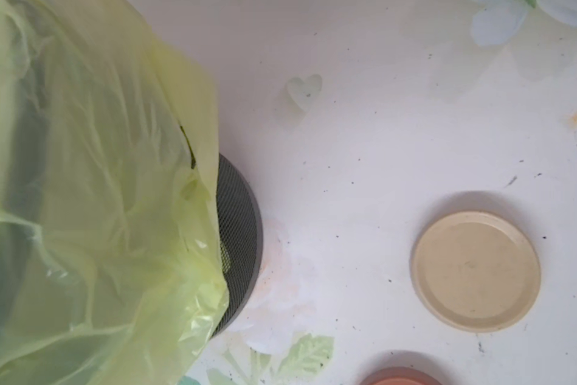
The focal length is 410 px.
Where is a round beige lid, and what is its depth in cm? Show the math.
Pixel: (475, 261)
Edge pixels: (450, 323), (502, 219)
Size in pixels = √((502 - 450)² + (323 - 219)²) = 116 px
Actual size ≈ 7.8 cm
Depth = focal length × actual size / size in pixels = 410 × 7.8 / 116 = 27.6 cm
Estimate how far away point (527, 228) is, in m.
0.299
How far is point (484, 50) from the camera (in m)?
0.329
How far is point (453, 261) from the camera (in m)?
0.298
